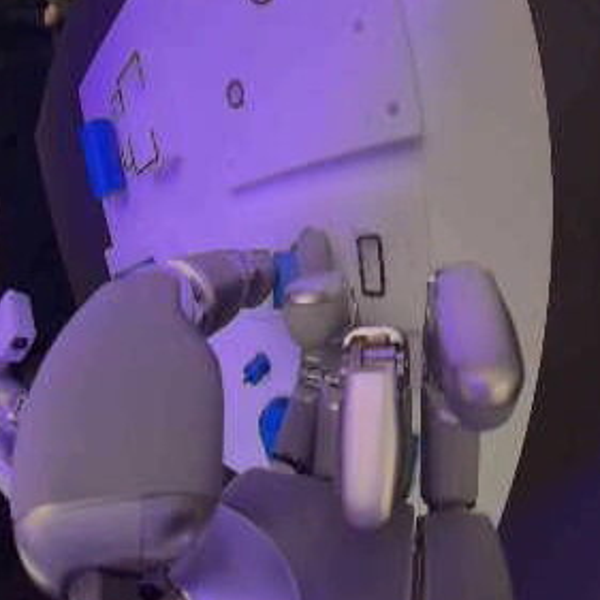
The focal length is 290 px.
Pick the nearer of pixel column 203, row 238 and pixel column 511, row 259. Answer in a sentence.

Pixel column 511, row 259 is closer to the camera.

Tell me how far into the scene pixel column 436, row 229 sits, measured from the camera. Tell me briefly.

Maybe 0.115 metres.

What depth does the camera see pixel column 393, row 65 at? Tell me briefly.

0.098 metres from the camera.

Need depth of pixel column 165, row 165 from the camera. Tell me briefly.

About 0.195 metres.

how far apart pixel column 393, row 65 and pixel column 165, row 165
Tell me briefly.

Roughly 0.170 metres in a straight line.

Find the difference in distance from the camera, pixel column 246, row 122 versus pixel column 381, row 99. Tell me briefly.

Just about 0.036 metres.

Find the distance between pixel column 246, row 122 and pixel column 436, row 229. Tell me briefly.

Roughly 0.102 metres.

